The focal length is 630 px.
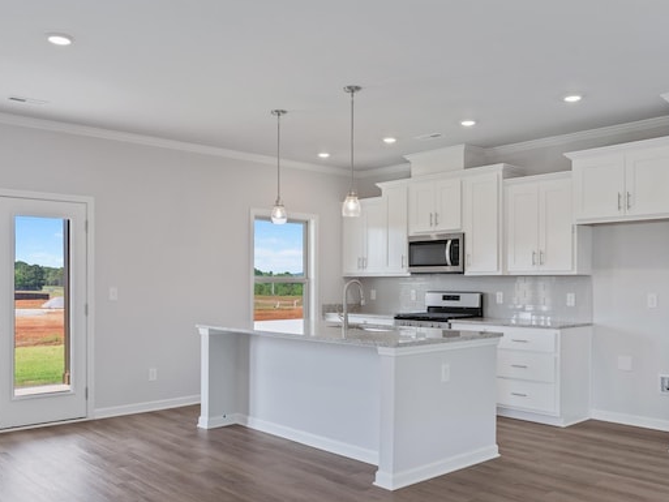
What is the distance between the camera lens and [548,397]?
5.42m

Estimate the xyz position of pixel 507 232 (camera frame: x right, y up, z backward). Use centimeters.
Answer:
(169, 18, -614)

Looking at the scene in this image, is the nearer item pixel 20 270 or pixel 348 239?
pixel 20 270

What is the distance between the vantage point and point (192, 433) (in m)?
5.16

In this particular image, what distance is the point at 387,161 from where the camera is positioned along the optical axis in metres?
7.41

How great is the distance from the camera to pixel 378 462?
3.95m

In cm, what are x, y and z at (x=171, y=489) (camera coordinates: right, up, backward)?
(-97, -142, -375)

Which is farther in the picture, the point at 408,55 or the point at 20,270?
the point at 20,270

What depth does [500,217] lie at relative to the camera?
20.1 feet

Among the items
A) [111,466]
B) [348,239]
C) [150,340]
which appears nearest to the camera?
[111,466]

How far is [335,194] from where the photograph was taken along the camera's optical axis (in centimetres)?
790

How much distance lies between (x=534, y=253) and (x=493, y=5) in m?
3.14

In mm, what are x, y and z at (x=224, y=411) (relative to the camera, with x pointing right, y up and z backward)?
(-945, -1385, -5431)

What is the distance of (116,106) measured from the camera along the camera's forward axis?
5126mm

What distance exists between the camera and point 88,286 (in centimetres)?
578

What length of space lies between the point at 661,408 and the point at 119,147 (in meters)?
5.39

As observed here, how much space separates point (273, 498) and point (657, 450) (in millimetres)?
2922

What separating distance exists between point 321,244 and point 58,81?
3824 millimetres

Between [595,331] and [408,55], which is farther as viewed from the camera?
[595,331]

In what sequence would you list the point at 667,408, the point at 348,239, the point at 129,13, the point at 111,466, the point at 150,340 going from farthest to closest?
the point at 348,239 → the point at 150,340 → the point at 667,408 → the point at 111,466 → the point at 129,13

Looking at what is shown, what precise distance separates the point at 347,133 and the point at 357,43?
2255 millimetres

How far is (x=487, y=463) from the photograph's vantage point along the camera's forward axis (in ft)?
14.0

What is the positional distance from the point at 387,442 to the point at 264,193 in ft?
13.0
